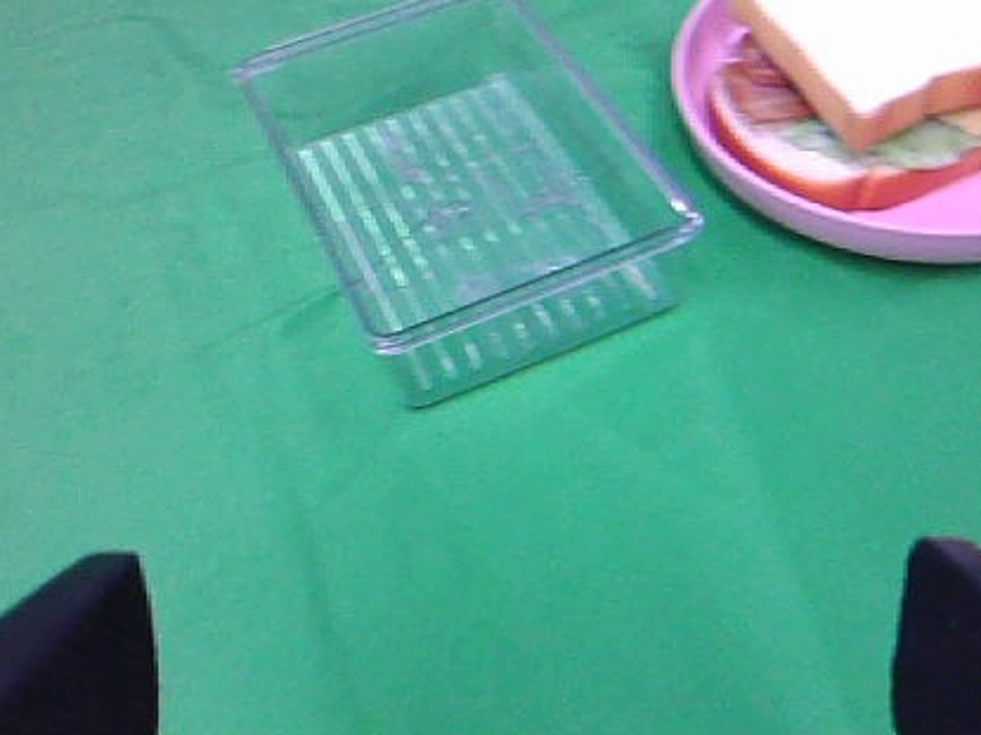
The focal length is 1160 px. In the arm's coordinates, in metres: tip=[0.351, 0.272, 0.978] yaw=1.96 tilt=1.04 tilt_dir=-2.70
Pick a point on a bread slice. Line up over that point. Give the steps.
Bread slice: at (899, 24)
Where the gripper would land: below the image
Error right in the image ≈ 0.143 m
Error up in the image ≈ 0.343 m
Image right, in the arm's axes = (cos(yaw), sin(yaw)) = (cos(1.96), sin(1.96)) = (-0.379, 0.925)
Image up, in the arm's axes = (-sin(yaw), cos(yaw)) = (-0.925, -0.379)
Move = error right × image right + error up × image up = 0.143 × (-0.379, 0.925) + 0.343 × (-0.925, -0.379) = (-0.371, 0.002) m
Target = tip + move = (0.351, 0.272) + (-0.371, 0.002) = (-0.020, 0.274) m
Distance to move = √((-0.371)² + 0.002²) = 0.371 m
Lined up to begin with (within 0.02 m)? 0.371 ≥ 0.02, so no
